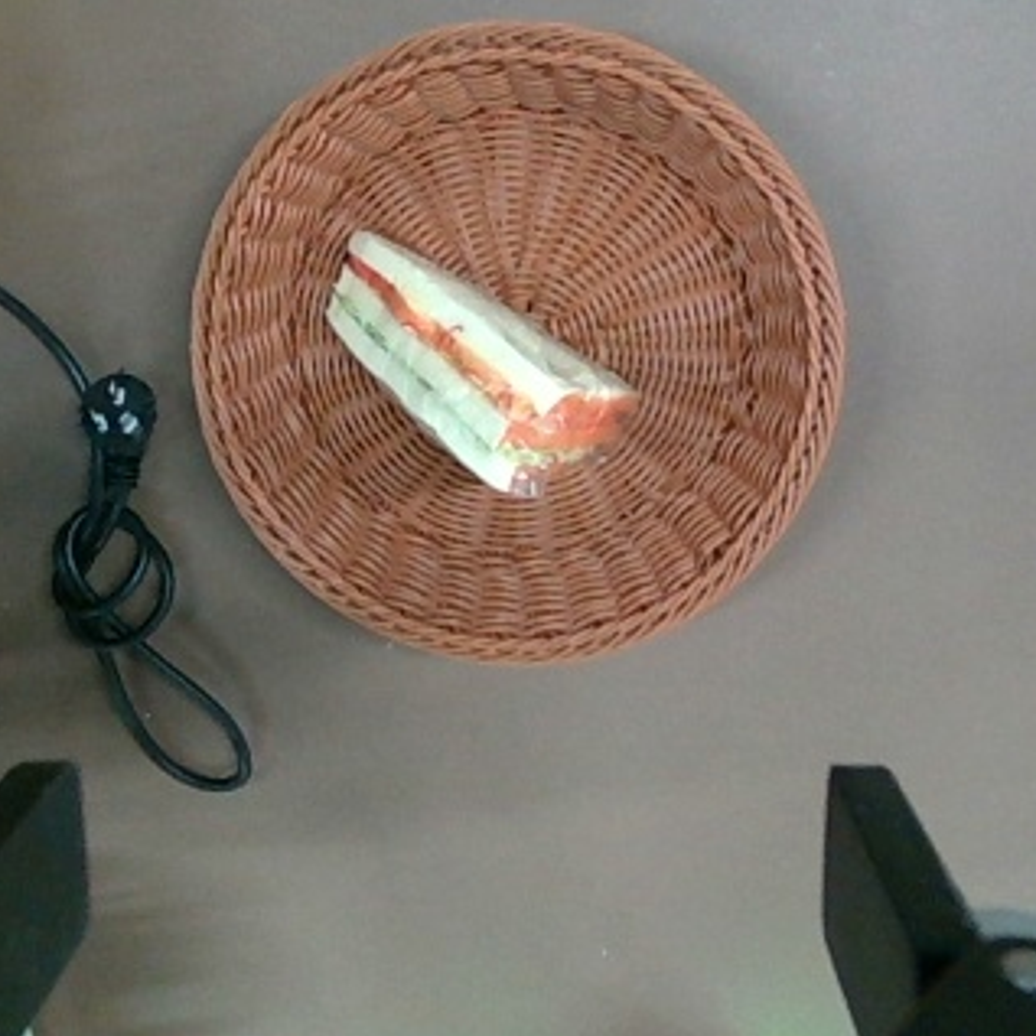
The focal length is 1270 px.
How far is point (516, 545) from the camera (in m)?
0.626
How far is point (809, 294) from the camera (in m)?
0.556
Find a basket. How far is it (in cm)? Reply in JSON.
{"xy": [555, 164], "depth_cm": 58.6}
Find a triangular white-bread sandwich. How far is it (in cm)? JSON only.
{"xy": [503, 395], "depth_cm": 50.3}
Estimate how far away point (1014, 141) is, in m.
0.599
